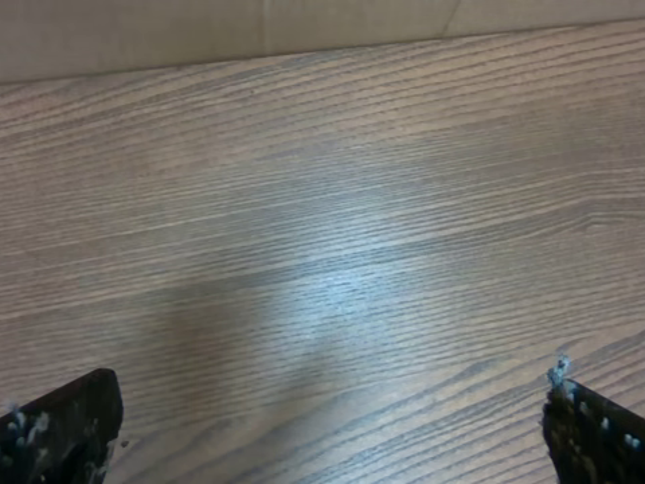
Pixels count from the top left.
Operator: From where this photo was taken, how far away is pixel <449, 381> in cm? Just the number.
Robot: 30.4
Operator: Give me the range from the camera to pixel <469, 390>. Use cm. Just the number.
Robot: 30.4
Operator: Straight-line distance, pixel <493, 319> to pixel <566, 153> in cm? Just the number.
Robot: 15.0
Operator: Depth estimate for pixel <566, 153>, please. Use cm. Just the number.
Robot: 34.4
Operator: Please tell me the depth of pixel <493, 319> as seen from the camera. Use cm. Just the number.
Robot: 31.5
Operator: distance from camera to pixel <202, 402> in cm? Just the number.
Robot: 29.0
